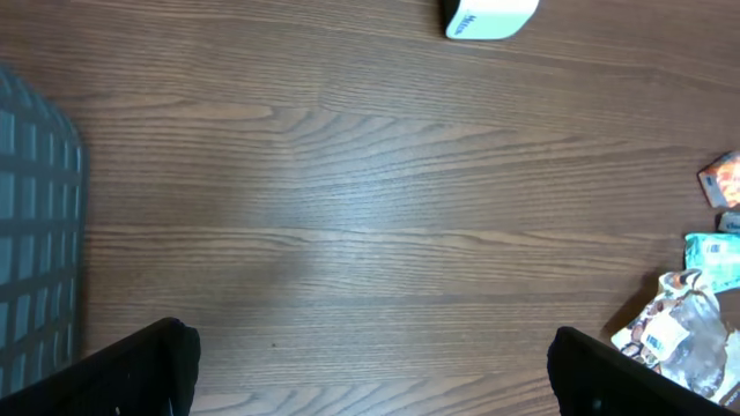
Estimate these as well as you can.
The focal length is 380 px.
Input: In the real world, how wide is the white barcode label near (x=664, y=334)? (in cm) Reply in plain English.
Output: In reality, the white barcode label near (x=664, y=334) is 4.9 cm wide.
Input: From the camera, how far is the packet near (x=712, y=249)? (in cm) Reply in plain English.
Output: The packet near (x=712, y=249) is at a depth of 48.0 cm.
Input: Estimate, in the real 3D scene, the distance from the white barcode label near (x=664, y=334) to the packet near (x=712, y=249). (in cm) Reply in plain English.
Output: As the crow flies, the white barcode label near (x=664, y=334) to the packet near (x=712, y=249) is 13.8 cm.
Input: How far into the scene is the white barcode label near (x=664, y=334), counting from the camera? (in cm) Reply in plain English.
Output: Along the camera's viewing axis, the white barcode label near (x=664, y=334) is 44.6 cm out.
